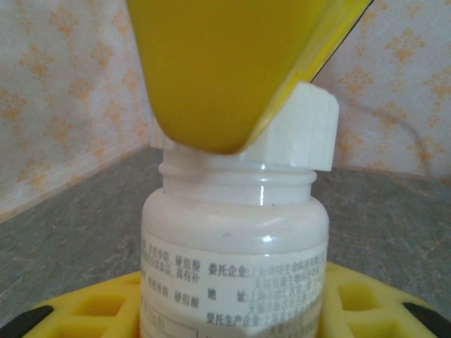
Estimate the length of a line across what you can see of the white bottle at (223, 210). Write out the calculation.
Real span ≈ 4.2 cm
Edges: (145, 204), (328, 218)
Apparent span = sqrt((328 - 145)^2 + (218 - 204)^2) = 184 px
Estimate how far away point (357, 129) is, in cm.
56.8
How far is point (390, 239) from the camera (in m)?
0.355
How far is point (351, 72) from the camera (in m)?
0.532
